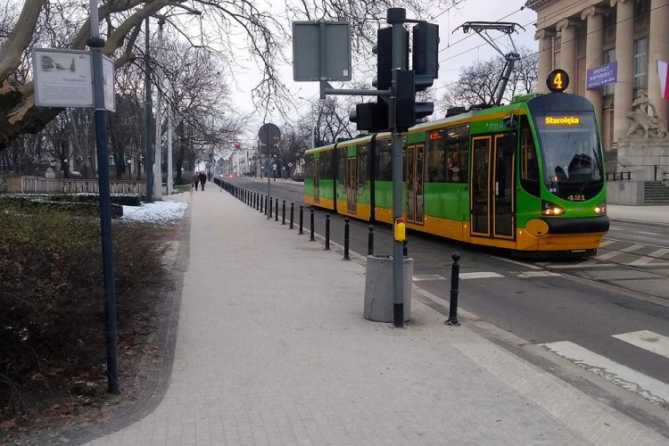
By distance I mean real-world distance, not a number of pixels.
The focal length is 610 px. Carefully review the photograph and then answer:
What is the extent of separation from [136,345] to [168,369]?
0.81 metres

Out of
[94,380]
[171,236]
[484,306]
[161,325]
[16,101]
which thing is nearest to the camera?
[94,380]

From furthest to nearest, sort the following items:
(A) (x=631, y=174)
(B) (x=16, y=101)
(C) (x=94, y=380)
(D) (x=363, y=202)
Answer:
(A) (x=631, y=174)
(D) (x=363, y=202)
(B) (x=16, y=101)
(C) (x=94, y=380)

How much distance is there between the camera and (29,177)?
132 ft

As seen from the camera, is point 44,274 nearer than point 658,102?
Yes

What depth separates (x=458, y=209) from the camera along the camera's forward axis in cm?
1430

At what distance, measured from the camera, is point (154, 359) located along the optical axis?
19.2 ft

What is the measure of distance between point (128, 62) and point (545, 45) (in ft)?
167

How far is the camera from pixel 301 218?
17.8 metres

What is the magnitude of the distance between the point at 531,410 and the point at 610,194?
116 feet

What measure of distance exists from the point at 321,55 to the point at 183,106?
14.1 metres

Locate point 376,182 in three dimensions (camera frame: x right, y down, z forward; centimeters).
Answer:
(147, -140, 2097)

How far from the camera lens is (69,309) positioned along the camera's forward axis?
4.55 meters

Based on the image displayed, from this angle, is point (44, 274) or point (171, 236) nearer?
point (44, 274)

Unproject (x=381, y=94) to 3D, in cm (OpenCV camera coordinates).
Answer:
(54, -146, 694)

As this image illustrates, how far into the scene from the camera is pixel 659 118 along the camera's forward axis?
1751 inches

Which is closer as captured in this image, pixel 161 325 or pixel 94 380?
pixel 94 380

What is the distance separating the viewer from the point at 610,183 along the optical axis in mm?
36750

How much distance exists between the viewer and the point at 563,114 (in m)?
12.2

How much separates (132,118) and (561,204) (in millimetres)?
36912

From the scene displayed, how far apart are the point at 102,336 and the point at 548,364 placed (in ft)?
13.9

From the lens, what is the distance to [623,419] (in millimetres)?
4547

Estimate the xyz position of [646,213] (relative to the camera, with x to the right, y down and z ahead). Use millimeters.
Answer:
(14476, -435, 28156)
